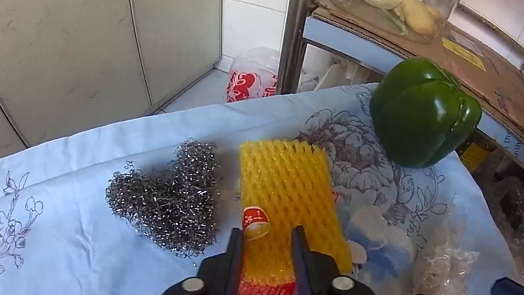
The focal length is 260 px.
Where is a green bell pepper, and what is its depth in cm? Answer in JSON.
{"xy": [423, 113], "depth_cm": 16.1}
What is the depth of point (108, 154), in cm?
16.8
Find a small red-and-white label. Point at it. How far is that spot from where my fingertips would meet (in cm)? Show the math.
Where the fingertips would meet: at (268, 237), depth: about 13.1 cm
Small red-and-white label: at (255, 223), depth: about 12.4 cm
Ahead = object depth - fingertip depth = 12.4 - 13.1 = -0.7 cm
Right of the fingertips: about -0.6 cm
Down from the fingertips: about -0.9 cm
Distance = sqrt(ahead^2 + right^2 + down^2) = sqrt((-0.7)^2 + (-0.6)^2 + (-0.9)^2) = 1.3 cm
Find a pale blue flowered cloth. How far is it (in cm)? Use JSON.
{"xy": [71, 221], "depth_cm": 14.2}
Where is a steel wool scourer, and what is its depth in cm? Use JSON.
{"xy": [168, 200], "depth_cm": 13.3}
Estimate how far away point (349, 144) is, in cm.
20.7
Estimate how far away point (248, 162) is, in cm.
14.2
